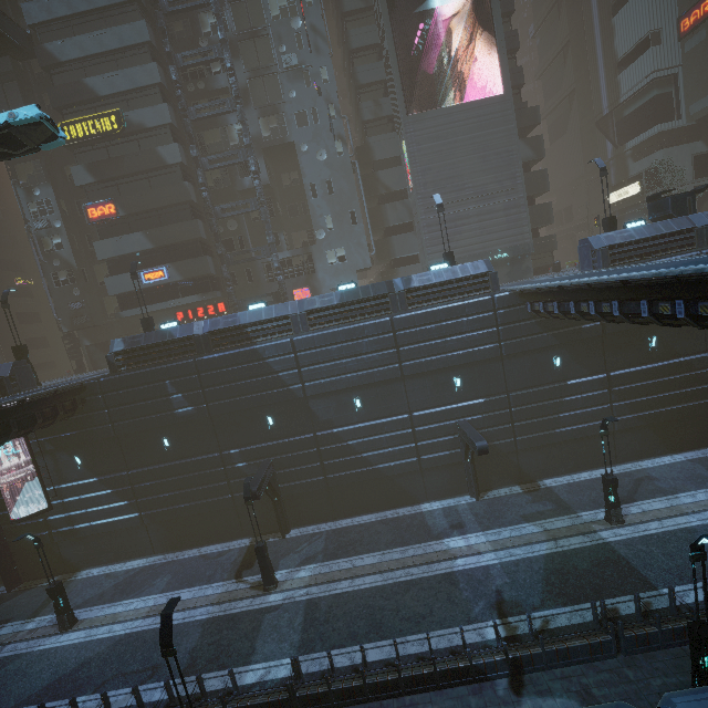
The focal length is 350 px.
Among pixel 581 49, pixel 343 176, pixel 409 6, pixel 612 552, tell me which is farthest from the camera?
pixel 581 49

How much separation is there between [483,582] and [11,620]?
2569 cm

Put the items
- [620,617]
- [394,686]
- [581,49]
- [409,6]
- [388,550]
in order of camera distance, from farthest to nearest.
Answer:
[581,49] → [409,6] → [388,550] → [620,617] → [394,686]

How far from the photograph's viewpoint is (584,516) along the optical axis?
60.2ft

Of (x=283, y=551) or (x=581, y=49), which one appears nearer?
(x=283, y=551)

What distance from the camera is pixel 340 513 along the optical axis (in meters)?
22.6

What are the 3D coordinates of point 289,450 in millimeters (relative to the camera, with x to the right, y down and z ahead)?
(-3988, 5964, 21812)

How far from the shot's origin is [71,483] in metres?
22.2

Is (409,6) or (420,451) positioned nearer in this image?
(420,451)

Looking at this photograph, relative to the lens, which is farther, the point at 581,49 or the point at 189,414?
the point at 581,49

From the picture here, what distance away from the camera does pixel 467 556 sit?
1733 centimetres

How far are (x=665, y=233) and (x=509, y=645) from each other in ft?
74.9

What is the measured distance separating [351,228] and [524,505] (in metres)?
25.4

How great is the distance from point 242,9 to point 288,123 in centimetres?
968

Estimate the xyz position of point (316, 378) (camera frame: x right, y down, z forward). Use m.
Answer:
(-2.22, 1.49, 21.22)

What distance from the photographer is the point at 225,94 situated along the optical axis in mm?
31516

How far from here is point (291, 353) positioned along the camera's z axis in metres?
21.2

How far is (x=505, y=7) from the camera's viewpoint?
3102 centimetres

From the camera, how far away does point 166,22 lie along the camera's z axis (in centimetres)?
2881

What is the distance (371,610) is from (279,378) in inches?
489

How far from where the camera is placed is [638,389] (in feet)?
69.7

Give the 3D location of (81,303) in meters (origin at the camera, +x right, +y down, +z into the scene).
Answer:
(-24.10, -4.45, 31.28)

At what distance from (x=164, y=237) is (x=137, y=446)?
56.6 ft
